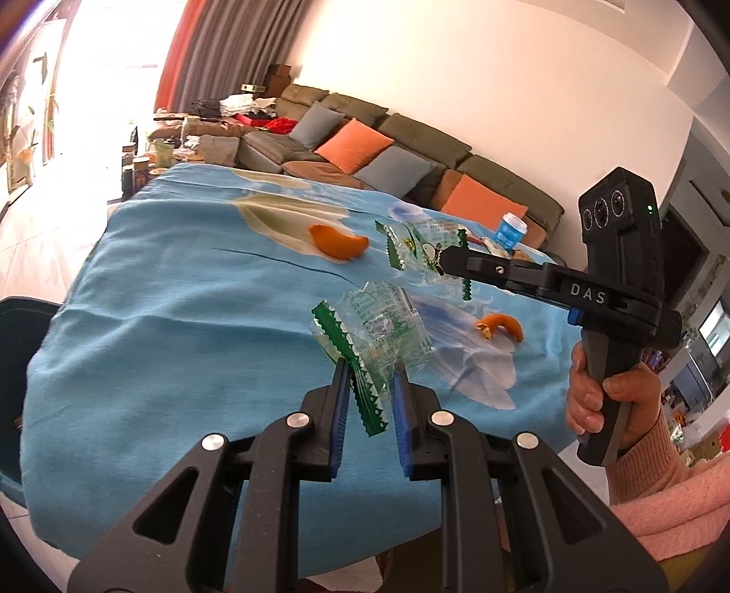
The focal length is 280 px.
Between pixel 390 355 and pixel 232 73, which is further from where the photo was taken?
pixel 232 73

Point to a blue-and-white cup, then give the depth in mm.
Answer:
(511, 231), 495 mm

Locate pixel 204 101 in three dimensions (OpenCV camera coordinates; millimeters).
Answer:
(-1484, -1745, 1775)

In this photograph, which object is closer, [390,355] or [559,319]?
[390,355]

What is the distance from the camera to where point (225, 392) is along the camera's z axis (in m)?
0.119

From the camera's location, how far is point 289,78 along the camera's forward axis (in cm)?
240.1

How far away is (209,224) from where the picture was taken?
216 mm

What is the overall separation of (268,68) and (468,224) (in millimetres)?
3447

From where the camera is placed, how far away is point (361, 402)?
106 mm

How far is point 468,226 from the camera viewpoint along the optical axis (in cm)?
50.8

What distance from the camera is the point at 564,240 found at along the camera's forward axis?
1.342 metres

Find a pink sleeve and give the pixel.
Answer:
[655, 467]

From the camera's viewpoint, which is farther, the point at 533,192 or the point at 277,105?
the point at 277,105

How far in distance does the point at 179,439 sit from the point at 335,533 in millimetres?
78

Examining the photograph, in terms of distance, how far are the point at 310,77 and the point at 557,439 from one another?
10.845 feet

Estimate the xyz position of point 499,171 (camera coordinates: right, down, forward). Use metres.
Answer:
(0.761, -0.708, 1.389)

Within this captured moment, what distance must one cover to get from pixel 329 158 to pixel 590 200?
1.814 meters

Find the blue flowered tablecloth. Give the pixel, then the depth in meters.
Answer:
[183,319], 0.133 meters

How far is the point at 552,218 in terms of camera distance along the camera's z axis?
4.111ft

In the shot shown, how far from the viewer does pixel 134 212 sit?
180 millimetres
